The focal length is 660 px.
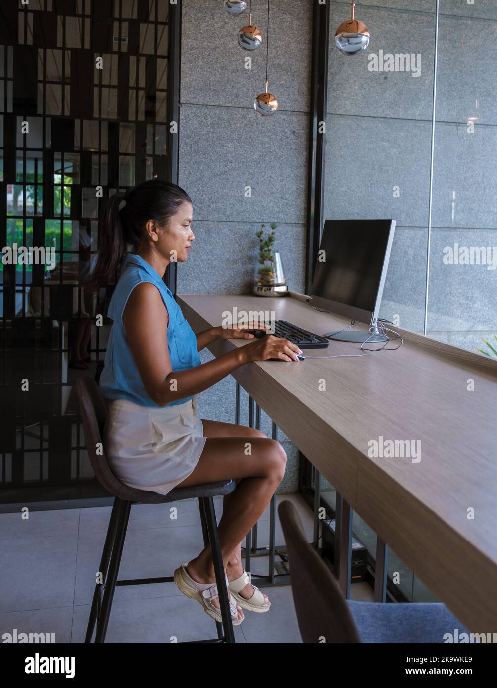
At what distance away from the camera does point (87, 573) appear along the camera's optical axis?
262cm

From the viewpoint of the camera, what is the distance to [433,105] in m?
2.34

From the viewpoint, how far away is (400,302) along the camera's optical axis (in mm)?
2580

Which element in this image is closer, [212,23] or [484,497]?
[484,497]

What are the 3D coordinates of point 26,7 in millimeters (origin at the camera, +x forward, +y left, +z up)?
(3039, 1022, 1552)

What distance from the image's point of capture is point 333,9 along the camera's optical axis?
3170mm

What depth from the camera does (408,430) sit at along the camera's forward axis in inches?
45.7

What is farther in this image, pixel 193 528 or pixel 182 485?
pixel 193 528

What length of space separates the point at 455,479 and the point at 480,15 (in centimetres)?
170

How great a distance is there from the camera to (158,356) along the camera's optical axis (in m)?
1.71

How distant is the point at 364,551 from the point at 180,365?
120cm

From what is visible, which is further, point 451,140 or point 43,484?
point 43,484

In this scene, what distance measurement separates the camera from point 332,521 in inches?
111

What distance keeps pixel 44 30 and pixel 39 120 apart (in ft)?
1.34

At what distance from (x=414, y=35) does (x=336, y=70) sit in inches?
29.2

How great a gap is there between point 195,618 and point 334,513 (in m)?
1.02

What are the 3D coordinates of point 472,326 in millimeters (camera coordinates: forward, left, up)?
(2094, -712, 54)

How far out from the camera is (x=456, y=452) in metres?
1.04

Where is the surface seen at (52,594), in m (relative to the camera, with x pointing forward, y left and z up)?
(2.46, 0.73, -0.94)

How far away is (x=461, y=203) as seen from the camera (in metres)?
2.16
